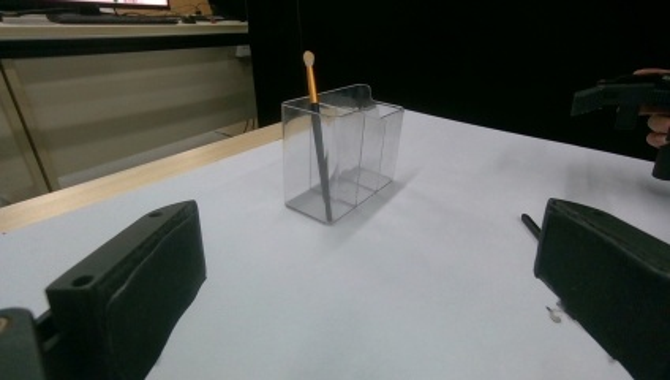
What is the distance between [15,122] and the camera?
1116 mm

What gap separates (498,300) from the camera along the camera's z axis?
24.1 centimetres

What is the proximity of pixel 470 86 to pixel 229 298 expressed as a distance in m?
1.103

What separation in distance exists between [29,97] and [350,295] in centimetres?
141.5

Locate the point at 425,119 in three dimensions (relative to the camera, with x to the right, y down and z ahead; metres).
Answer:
(0.165, -0.129, 0.626)

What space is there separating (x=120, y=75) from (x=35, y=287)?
4.545 feet

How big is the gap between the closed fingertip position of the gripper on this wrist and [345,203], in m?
0.206

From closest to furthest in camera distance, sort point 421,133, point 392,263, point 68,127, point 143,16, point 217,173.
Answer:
1. point 392,263
2. point 217,173
3. point 421,133
4. point 68,127
5. point 143,16

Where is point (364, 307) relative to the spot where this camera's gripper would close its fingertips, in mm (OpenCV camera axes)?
(10, 71, 116)

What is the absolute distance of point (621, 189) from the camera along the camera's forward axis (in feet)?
1.337

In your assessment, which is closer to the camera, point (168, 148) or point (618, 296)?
point (618, 296)

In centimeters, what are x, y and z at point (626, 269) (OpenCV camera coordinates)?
(5.1, 1.4, 6.0)

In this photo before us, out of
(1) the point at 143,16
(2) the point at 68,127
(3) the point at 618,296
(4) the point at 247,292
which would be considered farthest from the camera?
(1) the point at 143,16

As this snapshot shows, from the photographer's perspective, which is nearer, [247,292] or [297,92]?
[247,292]

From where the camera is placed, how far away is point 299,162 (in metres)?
0.303

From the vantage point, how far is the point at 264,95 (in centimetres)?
150.9

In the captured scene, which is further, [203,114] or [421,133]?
[203,114]

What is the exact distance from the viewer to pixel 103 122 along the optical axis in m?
1.345

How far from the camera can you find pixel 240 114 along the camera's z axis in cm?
193.4

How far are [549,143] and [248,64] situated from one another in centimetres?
166.7

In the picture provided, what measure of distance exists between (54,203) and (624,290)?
45.0cm

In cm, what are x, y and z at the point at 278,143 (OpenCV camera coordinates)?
(-7.9, -6.6, 48.0)

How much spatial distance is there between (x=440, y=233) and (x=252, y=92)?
72.17 inches

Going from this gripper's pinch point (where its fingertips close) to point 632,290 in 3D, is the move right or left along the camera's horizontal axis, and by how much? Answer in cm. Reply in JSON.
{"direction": "right", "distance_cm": 4.2}

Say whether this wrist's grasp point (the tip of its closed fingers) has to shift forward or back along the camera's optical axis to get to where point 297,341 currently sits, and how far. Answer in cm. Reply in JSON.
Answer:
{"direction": "forward", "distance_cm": 9.0}

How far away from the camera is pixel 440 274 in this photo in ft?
0.858

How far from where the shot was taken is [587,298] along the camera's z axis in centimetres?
6.9
